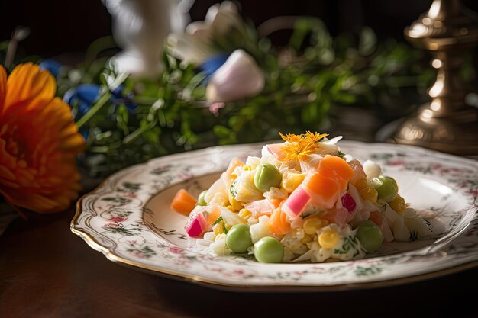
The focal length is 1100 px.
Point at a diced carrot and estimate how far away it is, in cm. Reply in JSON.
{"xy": [322, 190], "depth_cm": 41.7}
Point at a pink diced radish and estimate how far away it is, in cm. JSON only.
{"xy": [296, 202], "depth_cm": 41.9}
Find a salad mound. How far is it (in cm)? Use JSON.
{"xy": [299, 204], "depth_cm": 41.9}
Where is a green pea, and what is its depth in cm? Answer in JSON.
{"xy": [369, 236], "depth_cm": 42.3}
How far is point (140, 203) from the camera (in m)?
0.49
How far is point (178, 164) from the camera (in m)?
0.55
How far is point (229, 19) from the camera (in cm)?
67.8
